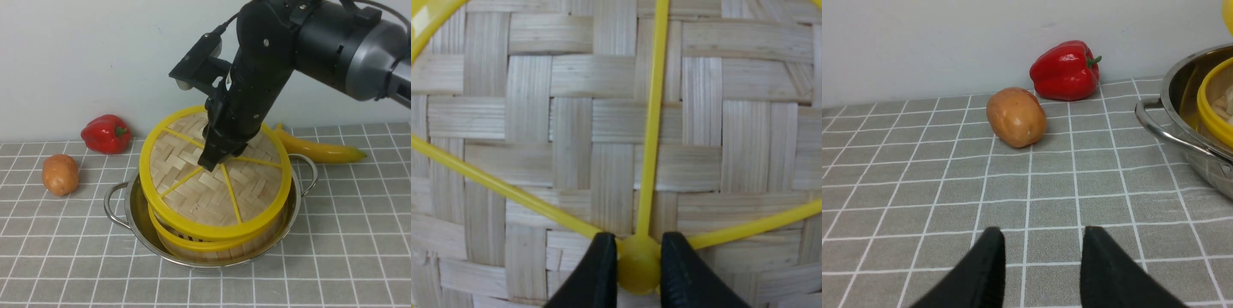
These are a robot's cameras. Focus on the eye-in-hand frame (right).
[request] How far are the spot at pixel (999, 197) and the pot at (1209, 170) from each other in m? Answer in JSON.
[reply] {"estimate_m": 0.189}
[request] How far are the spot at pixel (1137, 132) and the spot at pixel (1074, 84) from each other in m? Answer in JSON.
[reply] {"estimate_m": 0.109}
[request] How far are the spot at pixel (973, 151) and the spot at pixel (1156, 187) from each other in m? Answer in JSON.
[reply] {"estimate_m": 0.207}
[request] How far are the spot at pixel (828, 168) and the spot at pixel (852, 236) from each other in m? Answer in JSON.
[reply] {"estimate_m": 0.134}
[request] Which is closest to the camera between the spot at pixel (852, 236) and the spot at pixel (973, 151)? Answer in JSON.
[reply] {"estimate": "spot at pixel (852, 236)"}
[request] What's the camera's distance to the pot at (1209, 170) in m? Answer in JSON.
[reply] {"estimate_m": 0.318}
